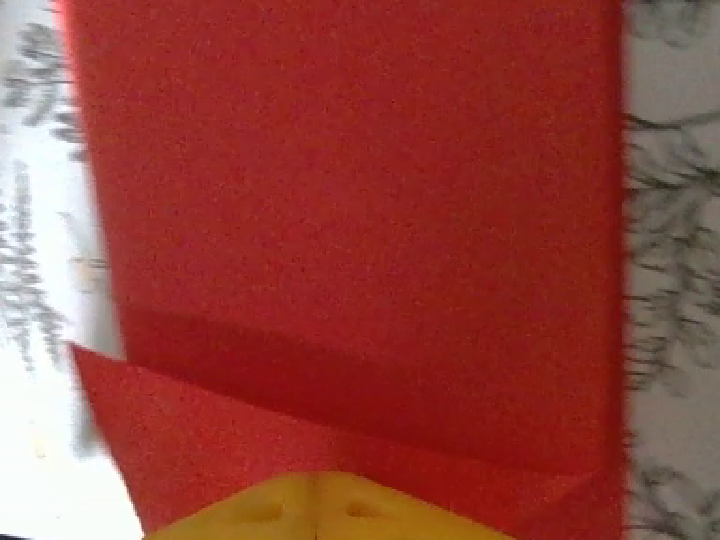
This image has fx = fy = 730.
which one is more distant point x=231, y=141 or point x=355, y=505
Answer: Point x=231, y=141
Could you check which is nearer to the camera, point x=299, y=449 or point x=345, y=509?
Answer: Point x=345, y=509
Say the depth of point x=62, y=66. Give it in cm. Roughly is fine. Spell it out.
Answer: Thirteen centimetres
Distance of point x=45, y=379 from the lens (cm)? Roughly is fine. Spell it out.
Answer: Eighteen centimetres
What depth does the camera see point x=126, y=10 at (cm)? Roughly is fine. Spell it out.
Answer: Eleven centimetres
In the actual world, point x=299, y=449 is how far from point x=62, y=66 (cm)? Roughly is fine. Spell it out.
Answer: Eight centimetres
